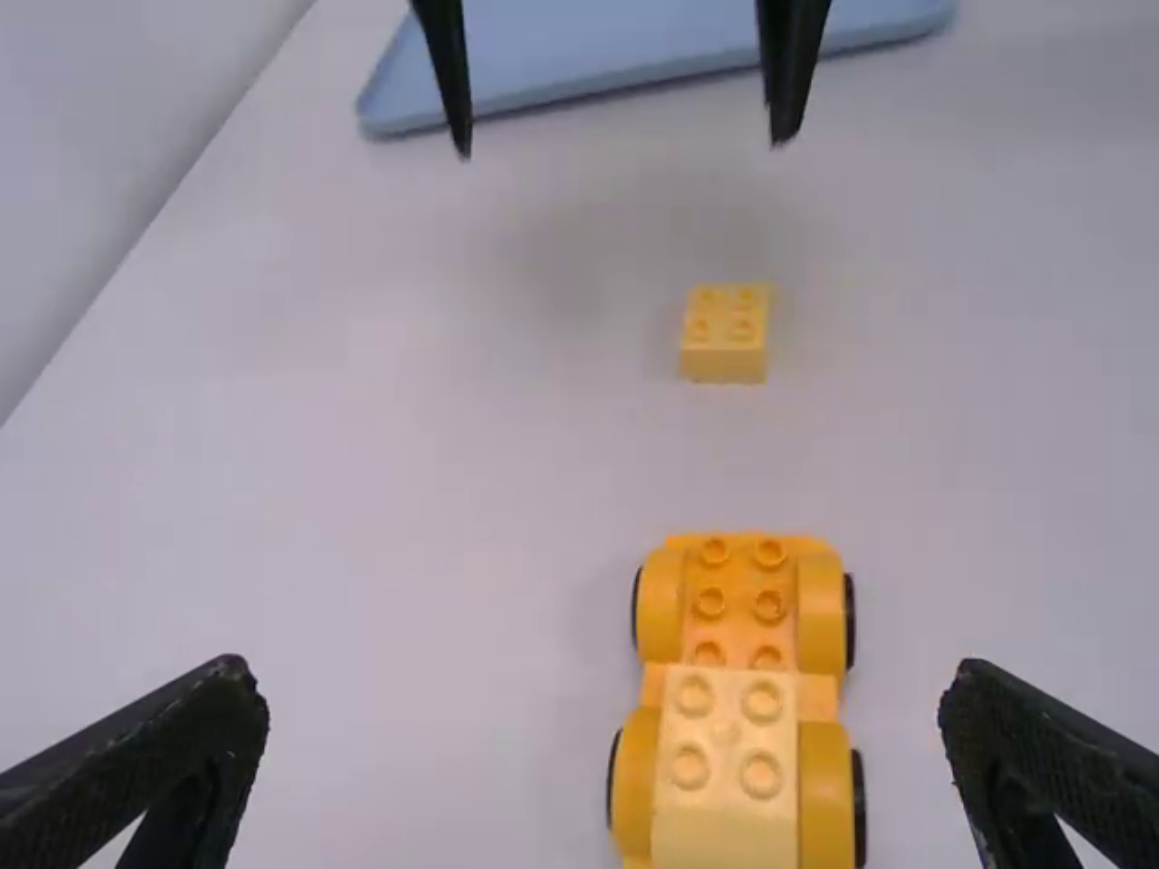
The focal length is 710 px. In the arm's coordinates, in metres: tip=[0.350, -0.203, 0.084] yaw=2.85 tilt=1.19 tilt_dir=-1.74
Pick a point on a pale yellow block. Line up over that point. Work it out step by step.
Pale yellow block: at (725, 797)
Spot straight below the gripper: (707, 830)
Gap right in the image: about 0.005 m
Gap up in the image: about 0.007 m
Image right, in the arm's axes = (cos(yaw), sin(yaw)) = (cos(2.85), sin(2.85)) = (-0.958, 0.287)
Image up, in the arm's axes = (-sin(yaw), cos(yaw)) = (-0.287, -0.958)
Move = gap right * image right + gap up * image up = 0.005 * (-0.958, 0.287) + 0.007 * (-0.287, -0.958) = (-0.007, -0.005) m
Target = tip + move = (0.350, -0.203) + (-0.007, -0.005) = (0.343, -0.208) m
Length of the move = sqrt((-0.007)^2 + (-0.005)^2) = 0.009 m
Already lined up (within 0.02 m)? 0.009 < 0.02, so yes
